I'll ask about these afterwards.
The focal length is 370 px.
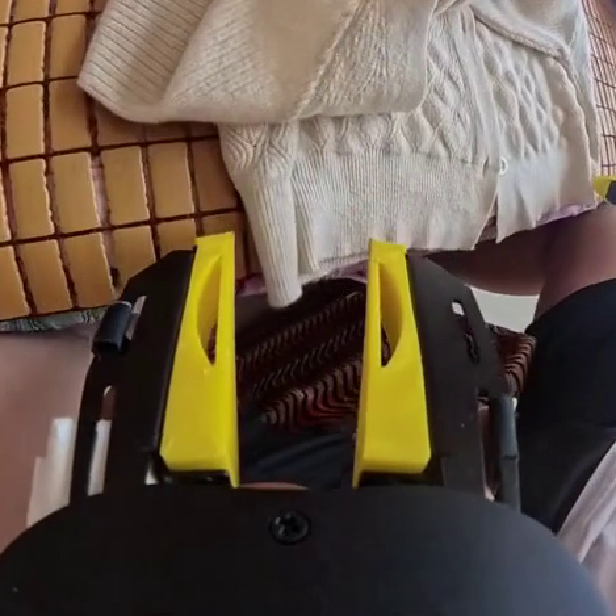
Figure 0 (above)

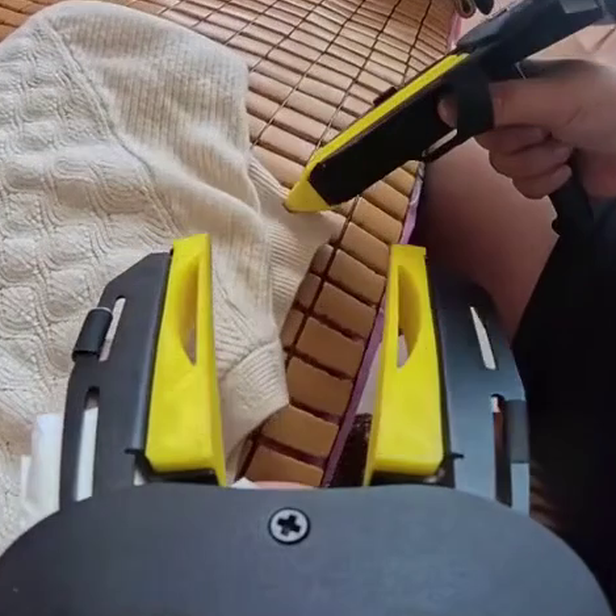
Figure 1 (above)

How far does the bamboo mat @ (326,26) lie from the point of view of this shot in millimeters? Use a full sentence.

In camera coordinates, the bamboo mat @ (326,26) has a depth of 317 millimeters.

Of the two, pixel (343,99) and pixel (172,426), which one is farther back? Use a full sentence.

Out of pixel (343,99) and pixel (172,426), the one further from the camera is pixel (343,99).

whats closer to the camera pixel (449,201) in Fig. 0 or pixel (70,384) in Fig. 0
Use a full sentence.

When pixel (449,201) in Fig. 0 and pixel (70,384) in Fig. 0 are compared by distance to the camera, the closer is pixel (70,384) in Fig. 0.

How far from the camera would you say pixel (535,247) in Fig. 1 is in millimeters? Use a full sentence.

The distance between the camera and pixel (535,247) in Fig. 1 comes out to 239 millimeters.

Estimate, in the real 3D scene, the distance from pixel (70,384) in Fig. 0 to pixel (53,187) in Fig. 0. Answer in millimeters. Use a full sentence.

The estimated distance from pixel (53,187) in Fig. 0 to pixel (70,384) in Fig. 0 is 113 millimeters.

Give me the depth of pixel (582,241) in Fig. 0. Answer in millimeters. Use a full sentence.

The camera sees pixel (582,241) in Fig. 0 at a depth of 419 millimeters.

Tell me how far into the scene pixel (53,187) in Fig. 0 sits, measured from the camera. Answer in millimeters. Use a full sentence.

The range from the camera to pixel (53,187) in Fig. 0 is 155 millimeters.

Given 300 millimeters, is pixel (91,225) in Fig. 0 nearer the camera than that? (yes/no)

yes

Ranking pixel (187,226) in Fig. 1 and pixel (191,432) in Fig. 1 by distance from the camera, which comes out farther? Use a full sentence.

Of the two, pixel (187,226) in Fig. 1 and pixel (191,432) in Fig. 1, the farther is pixel (187,226) in Fig. 1.

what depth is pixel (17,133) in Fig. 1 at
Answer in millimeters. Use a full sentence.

From the lens, pixel (17,133) in Fig. 1 is about 165 millimeters away.

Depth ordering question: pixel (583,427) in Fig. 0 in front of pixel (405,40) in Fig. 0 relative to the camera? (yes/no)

no

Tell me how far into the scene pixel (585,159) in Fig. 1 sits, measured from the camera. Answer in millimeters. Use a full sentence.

The distance from the camera to pixel (585,159) in Fig. 1 is 148 millimeters.

